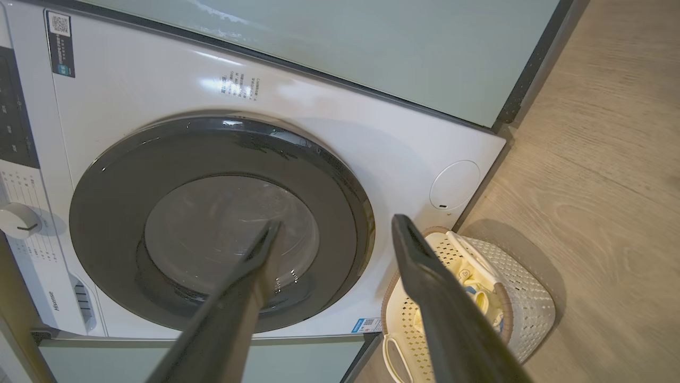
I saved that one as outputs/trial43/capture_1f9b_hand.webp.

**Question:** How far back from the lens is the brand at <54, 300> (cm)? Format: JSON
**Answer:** {"result_cm": 44.5}

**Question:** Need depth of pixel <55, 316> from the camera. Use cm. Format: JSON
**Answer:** {"result_cm": 46.3}

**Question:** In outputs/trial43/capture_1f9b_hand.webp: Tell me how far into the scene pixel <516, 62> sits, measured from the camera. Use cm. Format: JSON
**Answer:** {"result_cm": 41.8}

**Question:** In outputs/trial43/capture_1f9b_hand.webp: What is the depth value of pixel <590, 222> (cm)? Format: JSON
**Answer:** {"result_cm": 37.3}

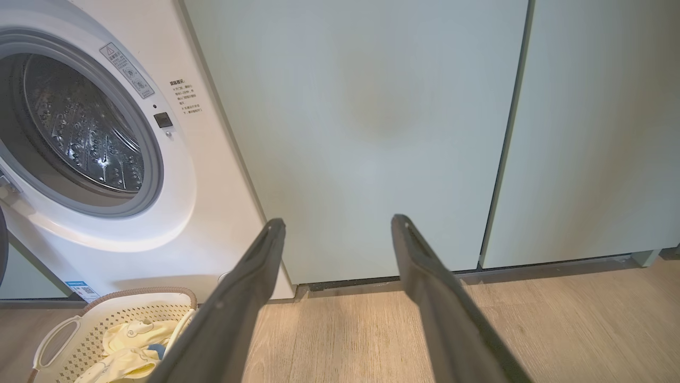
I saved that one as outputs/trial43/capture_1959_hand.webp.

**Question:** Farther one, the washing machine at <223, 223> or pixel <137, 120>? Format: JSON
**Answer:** {"result": "washing machine at <223, 223>"}

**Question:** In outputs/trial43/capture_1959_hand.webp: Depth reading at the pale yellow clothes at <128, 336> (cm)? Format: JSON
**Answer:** {"result_cm": 51.5}

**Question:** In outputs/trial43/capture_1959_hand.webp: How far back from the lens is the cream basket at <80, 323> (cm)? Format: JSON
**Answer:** {"result_cm": 53.7}

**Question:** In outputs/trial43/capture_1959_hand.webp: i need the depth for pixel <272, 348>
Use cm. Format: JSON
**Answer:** {"result_cm": 57.4}

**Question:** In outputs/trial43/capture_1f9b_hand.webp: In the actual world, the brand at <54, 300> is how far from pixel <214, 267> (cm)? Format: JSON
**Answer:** {"result_cm": 28.2}

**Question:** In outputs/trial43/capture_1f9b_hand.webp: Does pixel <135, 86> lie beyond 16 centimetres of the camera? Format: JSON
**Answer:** {"result": true}

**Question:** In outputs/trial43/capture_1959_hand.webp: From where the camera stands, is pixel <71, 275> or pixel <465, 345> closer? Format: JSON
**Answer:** {"result": "pixel <465, 345>"}

